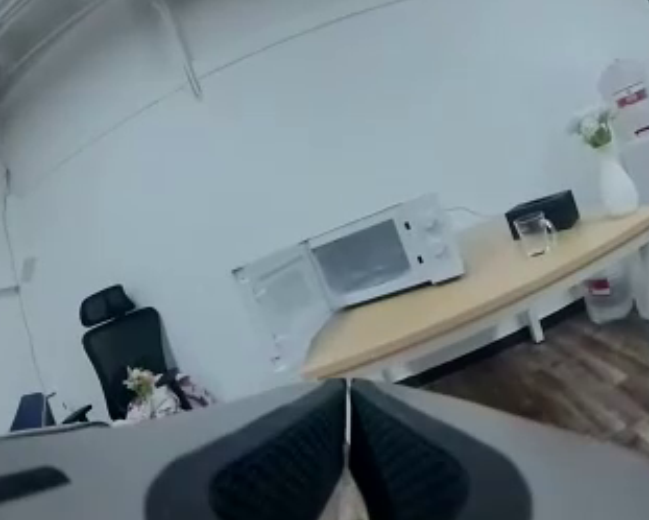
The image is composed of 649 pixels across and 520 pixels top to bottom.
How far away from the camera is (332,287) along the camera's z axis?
1.036 meters

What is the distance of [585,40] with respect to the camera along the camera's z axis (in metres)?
1.372

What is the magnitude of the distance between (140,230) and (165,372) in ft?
2.788

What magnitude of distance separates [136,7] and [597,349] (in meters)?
3.503

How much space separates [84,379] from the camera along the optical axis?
1977mm

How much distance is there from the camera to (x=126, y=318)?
1.791 metres

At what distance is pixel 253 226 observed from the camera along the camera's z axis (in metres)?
1.721

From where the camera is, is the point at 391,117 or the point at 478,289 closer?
the point at 478,289

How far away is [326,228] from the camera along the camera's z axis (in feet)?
5.522

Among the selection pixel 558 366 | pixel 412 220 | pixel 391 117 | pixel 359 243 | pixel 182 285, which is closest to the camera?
pixel 412 220

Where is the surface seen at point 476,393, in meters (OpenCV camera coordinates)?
(0.746, 0.683, 1.423)

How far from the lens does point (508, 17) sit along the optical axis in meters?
1.422

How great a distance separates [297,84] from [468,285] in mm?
1453

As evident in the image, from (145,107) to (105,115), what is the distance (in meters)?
0.329

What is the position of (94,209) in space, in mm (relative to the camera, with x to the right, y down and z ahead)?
(-1514, -297, 1818)

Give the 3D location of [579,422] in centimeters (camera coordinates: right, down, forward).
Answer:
(94.7, 64.9, 92.5)

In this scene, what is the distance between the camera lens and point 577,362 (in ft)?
4.037

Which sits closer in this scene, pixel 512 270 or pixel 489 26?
pixel 512 270

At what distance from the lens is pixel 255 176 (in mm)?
1688

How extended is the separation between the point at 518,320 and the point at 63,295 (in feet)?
9.821

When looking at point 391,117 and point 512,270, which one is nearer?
point 512,270

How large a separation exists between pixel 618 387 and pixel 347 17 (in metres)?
2.323

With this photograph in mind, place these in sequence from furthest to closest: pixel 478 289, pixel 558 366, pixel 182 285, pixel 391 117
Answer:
pixel 182 285 → pixel 391 117 → pixel 558 366 → pixel 478 289
